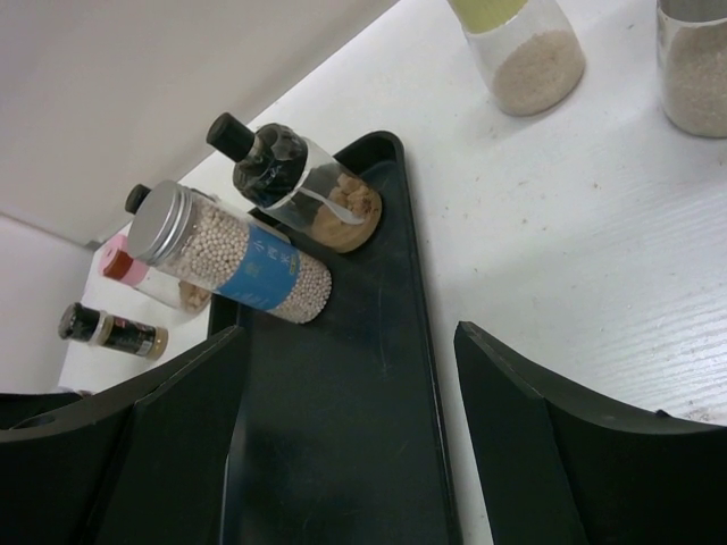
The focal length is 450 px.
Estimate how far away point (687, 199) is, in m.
0.23
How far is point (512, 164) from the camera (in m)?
0.31
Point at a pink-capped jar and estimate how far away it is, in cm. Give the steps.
Position in the image: (177, 294)
Endpoints: (103, 248), (198, 312)
Apparent size = sqrt((198 - 103)^2 + (312 - 248)^2) = 115 px
Physical size ≈ 11.6 cm
Depth = focal length * physical size / apparent size = 450 * 11.6 / 115 = 45.4 cm
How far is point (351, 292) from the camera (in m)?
0.36
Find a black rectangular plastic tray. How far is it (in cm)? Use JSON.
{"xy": [339, 460], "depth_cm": 31.3}
